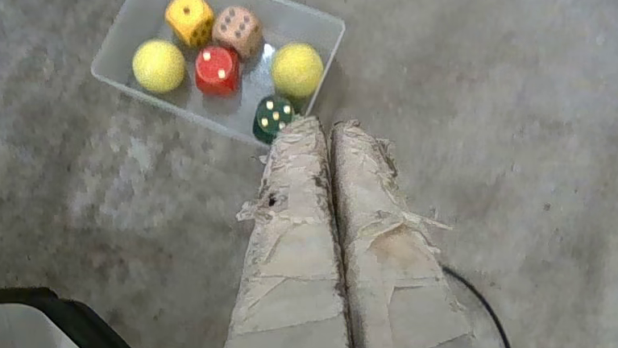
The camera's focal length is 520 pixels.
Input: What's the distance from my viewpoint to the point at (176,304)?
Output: Its depth is about 624 millimetres.
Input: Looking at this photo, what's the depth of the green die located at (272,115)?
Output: Roughly 613 millimetres.
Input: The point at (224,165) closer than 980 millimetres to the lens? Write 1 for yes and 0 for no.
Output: 1
